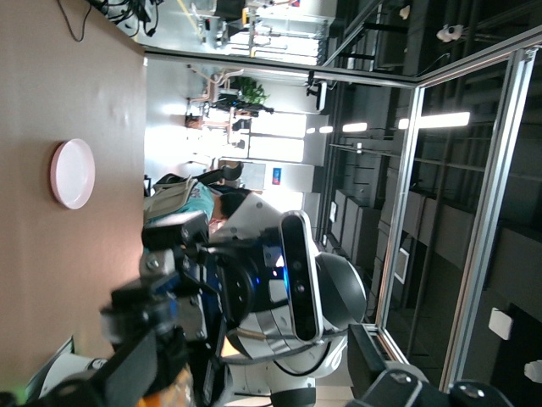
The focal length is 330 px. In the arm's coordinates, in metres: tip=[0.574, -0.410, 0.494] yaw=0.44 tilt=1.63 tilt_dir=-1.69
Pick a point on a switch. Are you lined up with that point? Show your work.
Switch: pixel (168, 388)
Spot straight below the gripper: (123, 325)
Error right in the image ≈ -0.036 m, ignoring height (the point only appears right of the landing spot because of the viewpoint)
Error up in the image ≈ 0.013 m, ignoring height (the point only appears below the landing spot because of the viewpoint)
Image right, in the arm's axes = (cos(yaw), sin(yaw)) = (cos(0.44), sin(0.44)) = (0.905, 0.426)
Image up, in the arm's axes = (-sin(yaw), cos(yaw)) = (-0.426, 0.905)
Move = error right × image right + error up × image up = -0.036 × (0.905, 0.426) + 0.013 × (-0.426, 0.905) = (-0.038, -0.004) m
New position = tip + move = (0.574, -0.410) + (-0.038, -0.004) = (0.536, -0.414) m
Length of the move = √((-0.038)² + (-0.004)²) = 0.038 m
Lined up (within 0.02 m)? 0.038 ≥ 0.02, so no
